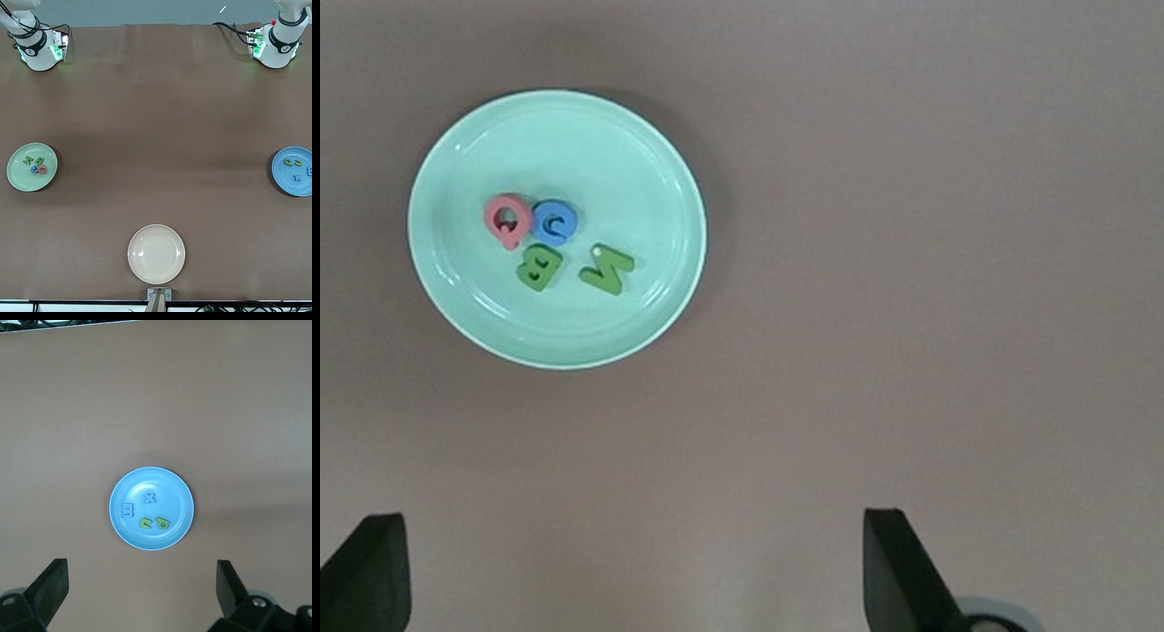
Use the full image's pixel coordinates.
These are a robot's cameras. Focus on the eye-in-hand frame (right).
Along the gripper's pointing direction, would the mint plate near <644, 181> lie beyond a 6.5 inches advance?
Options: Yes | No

Yes

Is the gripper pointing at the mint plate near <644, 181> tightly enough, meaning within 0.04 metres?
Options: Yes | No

No

